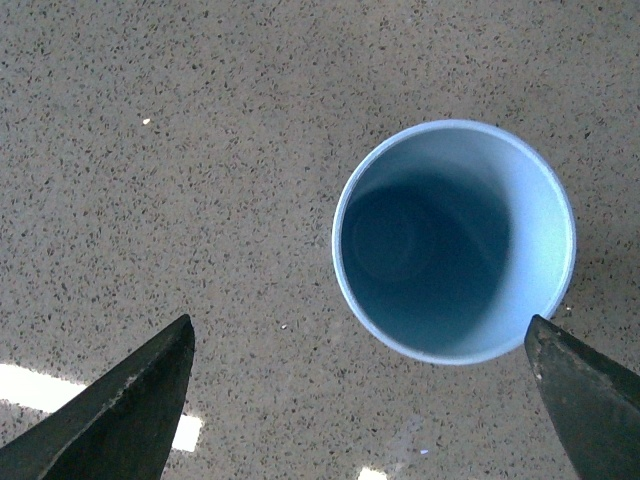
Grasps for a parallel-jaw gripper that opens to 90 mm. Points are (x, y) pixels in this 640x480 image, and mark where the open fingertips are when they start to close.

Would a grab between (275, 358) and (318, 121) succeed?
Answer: No

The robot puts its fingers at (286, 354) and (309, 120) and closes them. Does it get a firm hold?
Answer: No

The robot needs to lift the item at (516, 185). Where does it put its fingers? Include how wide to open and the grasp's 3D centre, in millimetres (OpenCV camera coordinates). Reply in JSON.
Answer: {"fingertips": [[399, 127], [416, 363]], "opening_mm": 89, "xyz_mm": [33, 0, 150]}

